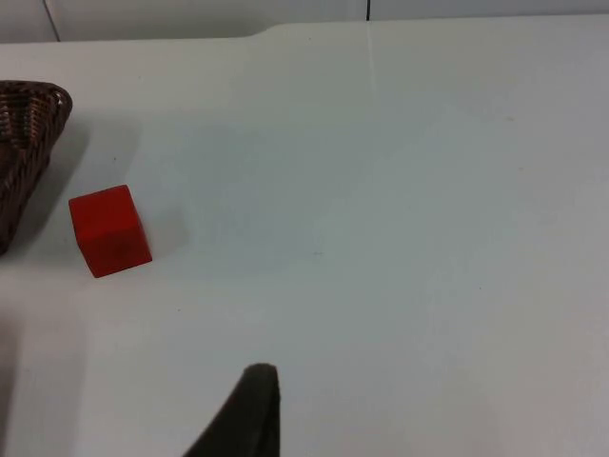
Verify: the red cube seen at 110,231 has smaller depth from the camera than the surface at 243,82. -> Yes
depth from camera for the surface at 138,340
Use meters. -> Around 0.446 m
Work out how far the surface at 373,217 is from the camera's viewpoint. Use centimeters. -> Around 52.0 cm
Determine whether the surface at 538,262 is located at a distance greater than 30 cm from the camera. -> Yes
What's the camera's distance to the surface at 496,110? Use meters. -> Around 0.612 m
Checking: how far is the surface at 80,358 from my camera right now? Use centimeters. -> Around 43.8 cm
